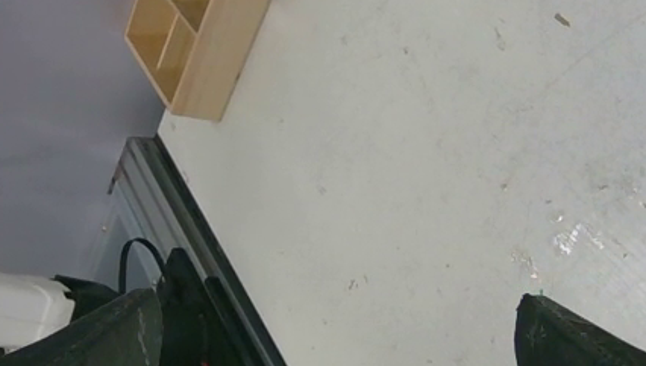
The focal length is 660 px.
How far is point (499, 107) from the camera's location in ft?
1.339

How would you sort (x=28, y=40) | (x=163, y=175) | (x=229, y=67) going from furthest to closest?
(x=163, y=175) > (x=28, y=40) > (x=229, y=67)

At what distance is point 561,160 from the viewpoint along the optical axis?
371 millimetres

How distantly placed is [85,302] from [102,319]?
0.472m

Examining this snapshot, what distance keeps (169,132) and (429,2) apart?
0.394 metres

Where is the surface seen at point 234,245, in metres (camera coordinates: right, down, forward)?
(-0.084, 0.060, 0.635)

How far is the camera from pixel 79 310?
554mm

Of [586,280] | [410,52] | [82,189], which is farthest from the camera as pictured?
[82,189]

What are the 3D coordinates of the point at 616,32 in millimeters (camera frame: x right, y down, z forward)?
(158, -81, 352)

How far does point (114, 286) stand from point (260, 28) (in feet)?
1.339

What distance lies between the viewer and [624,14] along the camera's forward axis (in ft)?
1.147

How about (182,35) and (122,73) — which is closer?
(182,35)

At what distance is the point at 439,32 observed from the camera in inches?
17.74

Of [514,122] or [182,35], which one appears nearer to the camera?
[514,122]

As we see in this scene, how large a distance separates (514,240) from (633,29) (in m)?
0.133

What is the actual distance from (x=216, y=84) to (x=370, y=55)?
192 mm

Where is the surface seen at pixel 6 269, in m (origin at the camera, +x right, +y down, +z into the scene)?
(-0.411, 0.113, 0.865)

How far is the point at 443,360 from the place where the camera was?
42.6 centimetres

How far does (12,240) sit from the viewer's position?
2.763ft

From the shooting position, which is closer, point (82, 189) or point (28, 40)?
point (28, 40)

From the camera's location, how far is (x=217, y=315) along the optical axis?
2.071 feet

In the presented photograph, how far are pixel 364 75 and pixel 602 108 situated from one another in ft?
0.651

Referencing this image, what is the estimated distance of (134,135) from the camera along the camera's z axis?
831 mm
